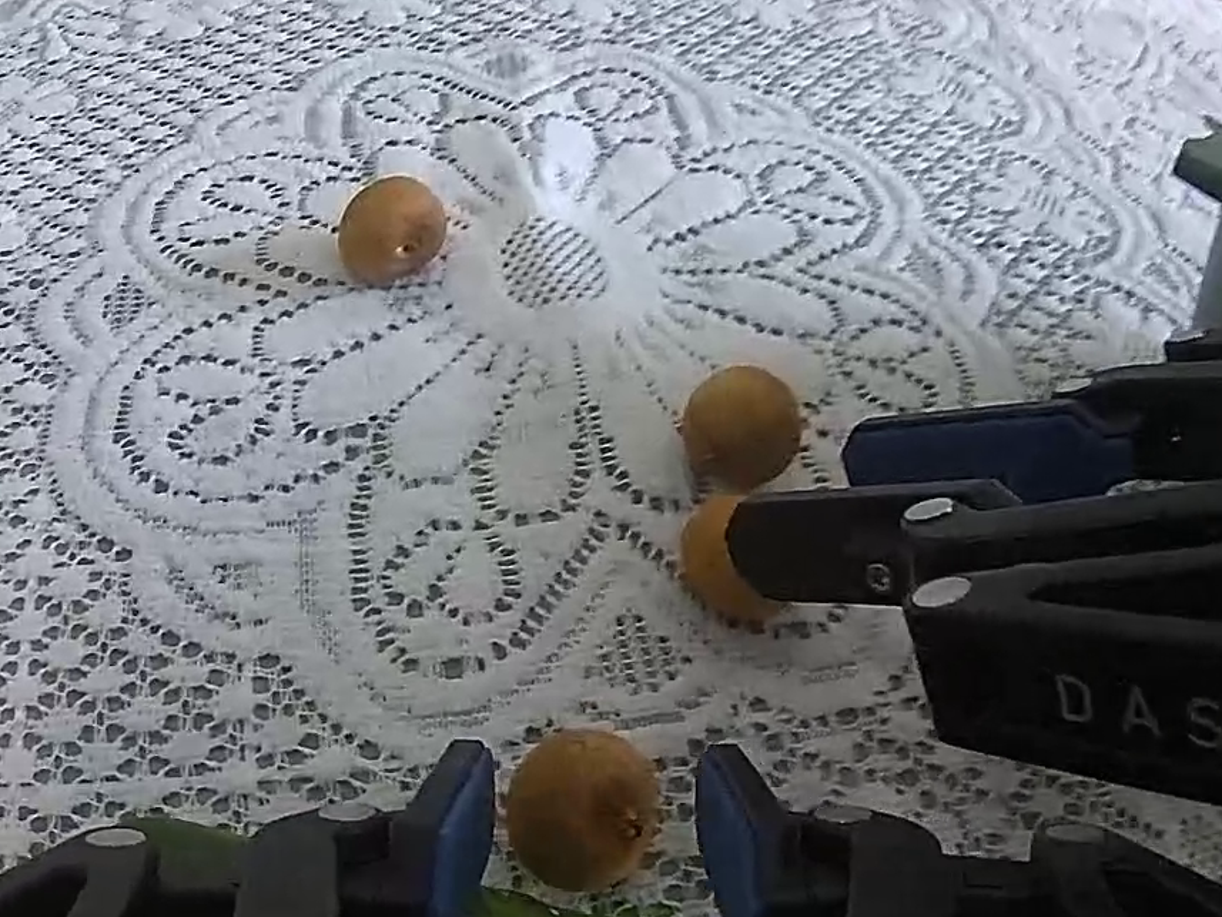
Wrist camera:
Which way should a virtual pan shift the view, left or right, so that the small brown round fruit seen at (394,226) drifts toward the centre?
Answer:
left
Which way should the camera turn, left or right, for the small brown round fruit seen at (394,226) to still be visible after whatever is at the centre of the current view has left the frame?
Answer:
left
